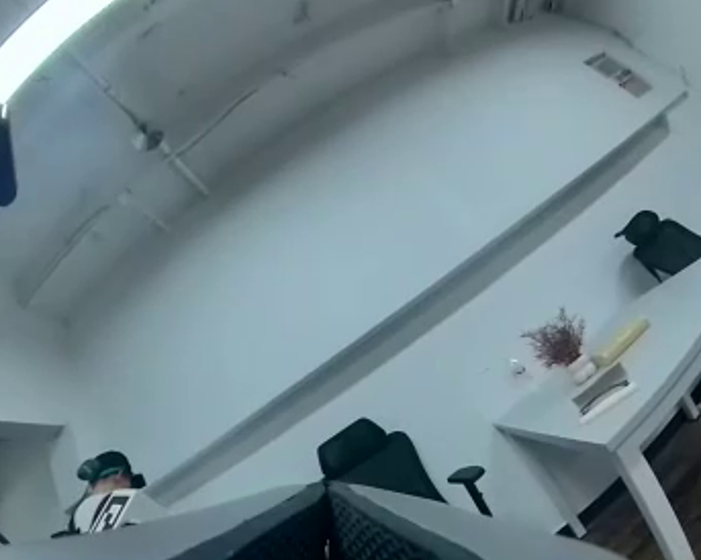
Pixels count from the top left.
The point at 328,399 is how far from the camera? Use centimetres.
154.2 cm
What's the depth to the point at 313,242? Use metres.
1.777 m
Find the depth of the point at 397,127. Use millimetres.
2036 mm
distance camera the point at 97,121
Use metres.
1.510 m
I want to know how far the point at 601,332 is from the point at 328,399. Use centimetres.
153.2 cm
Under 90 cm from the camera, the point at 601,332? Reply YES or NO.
NO
